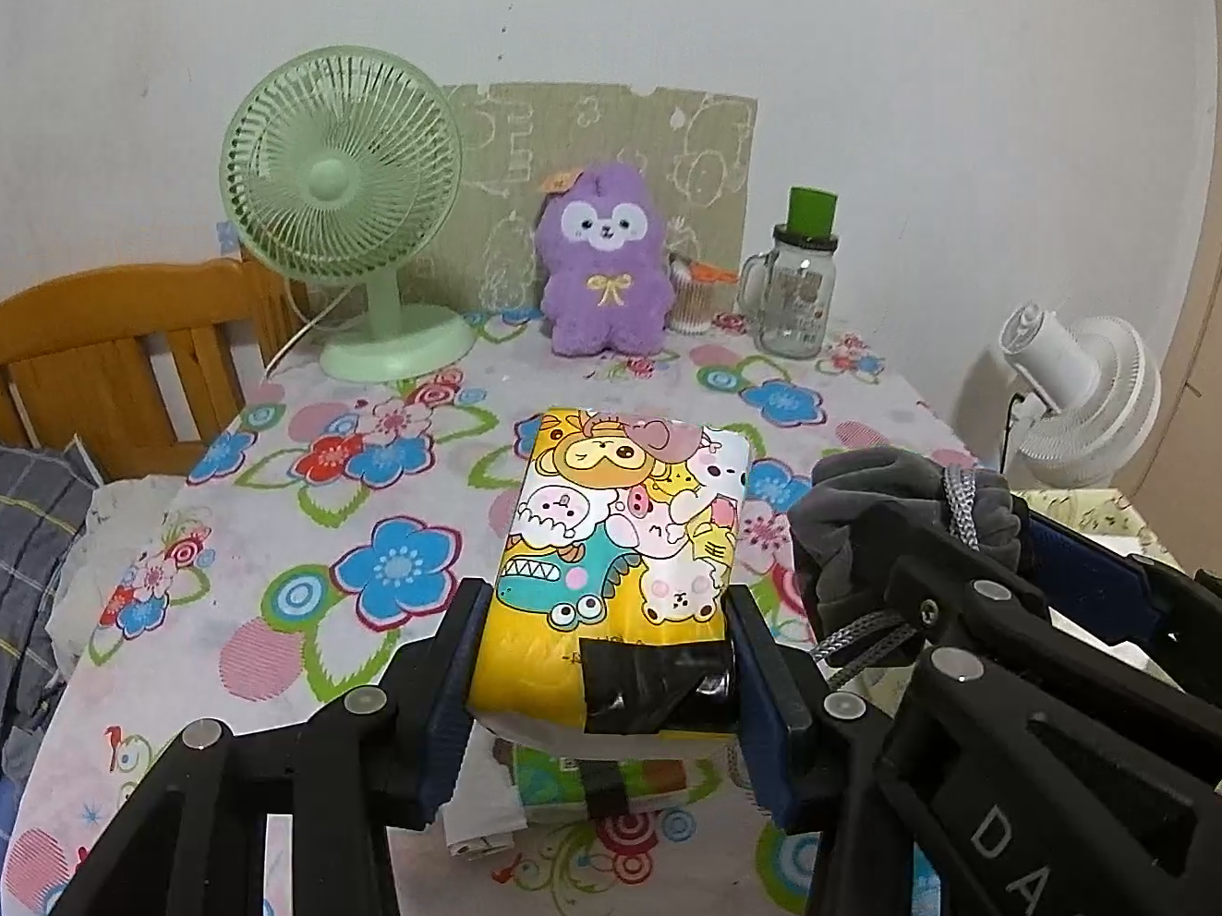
**how wide is the purple plush toy at 604,264, more than 3 inches? Answer in JSON.**
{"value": true}

**I'd like to know the distance between the floral table at 373,467 and the purple plush toy at 604,264. Give it in inches. Answer in JSON.**
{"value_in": 12.1}

**At what distance from the camera does the floral table at 373,467 appear, in inches? Answer in JSON.**
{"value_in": 16.6}

**how far is the yellow cartoon-print tissue pack at 623,532 from the green desk fan at 345,209 in real life
Give it in inches. Answer in JSON.**
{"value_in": 16.4}

